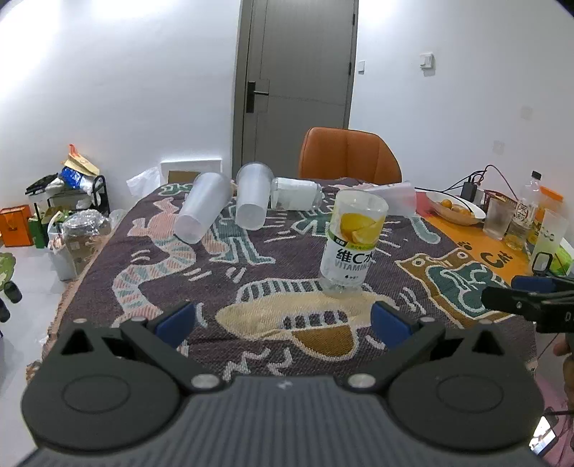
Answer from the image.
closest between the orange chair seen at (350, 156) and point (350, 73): The orange chair seen at (350, 156)
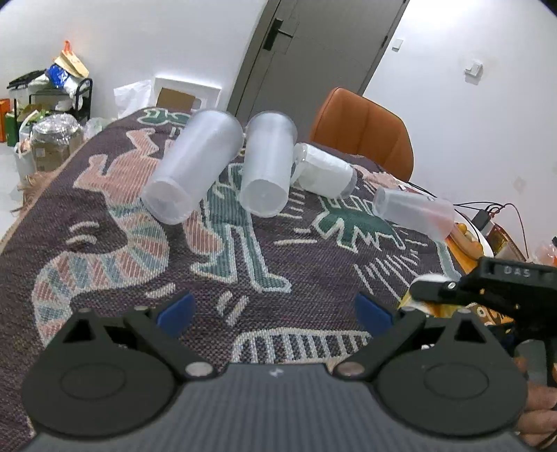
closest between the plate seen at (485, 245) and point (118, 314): Point (118, 314)
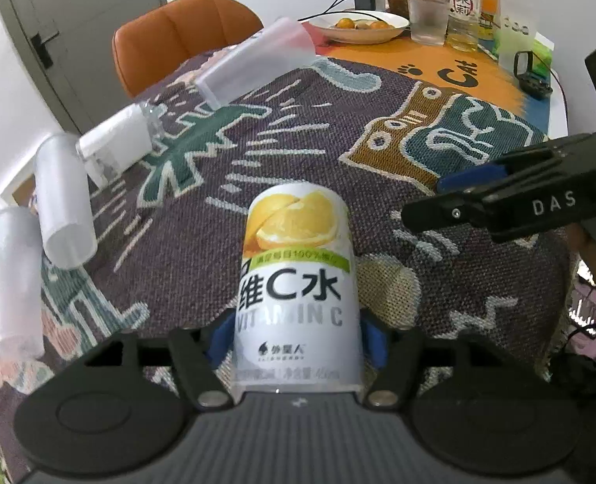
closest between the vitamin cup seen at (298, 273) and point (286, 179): The vitamin cup seen at (298, 273)
